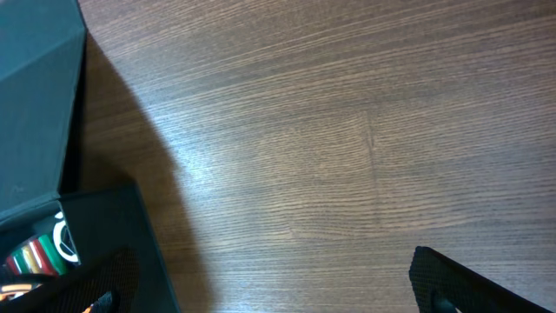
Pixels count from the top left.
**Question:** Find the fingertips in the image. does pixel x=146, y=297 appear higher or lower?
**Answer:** In the image, pixel x=146, y=297 appears lower than the fingertips.

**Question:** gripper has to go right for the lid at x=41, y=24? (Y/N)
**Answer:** N

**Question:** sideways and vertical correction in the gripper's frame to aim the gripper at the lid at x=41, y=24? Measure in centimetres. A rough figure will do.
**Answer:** The gripper should go 25 centimetres left and 7 centimetres up.

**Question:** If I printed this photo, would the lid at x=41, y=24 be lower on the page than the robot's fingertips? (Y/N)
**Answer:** N.

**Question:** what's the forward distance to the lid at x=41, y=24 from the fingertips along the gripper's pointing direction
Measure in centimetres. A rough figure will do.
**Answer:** 26 centimetres in the pointing direction.

